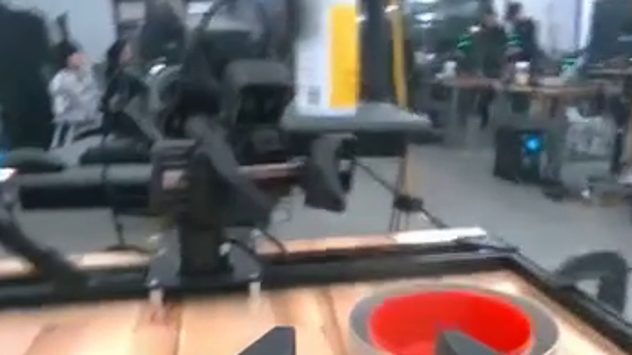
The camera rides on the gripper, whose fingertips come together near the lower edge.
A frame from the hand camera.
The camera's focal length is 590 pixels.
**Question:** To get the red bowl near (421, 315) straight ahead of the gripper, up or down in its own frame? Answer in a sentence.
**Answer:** To aim directly at the red bowl near (421, 315), the end effector must shift, in its own frame, down.

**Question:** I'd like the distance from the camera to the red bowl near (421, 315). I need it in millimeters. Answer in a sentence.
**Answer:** Along the camera's viewing axis, the red bowl is 491 mm out.

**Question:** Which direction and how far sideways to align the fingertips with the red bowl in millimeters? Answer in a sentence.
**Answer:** The off-center distance of the red bowl from the gripper centerline is 71 mm right.

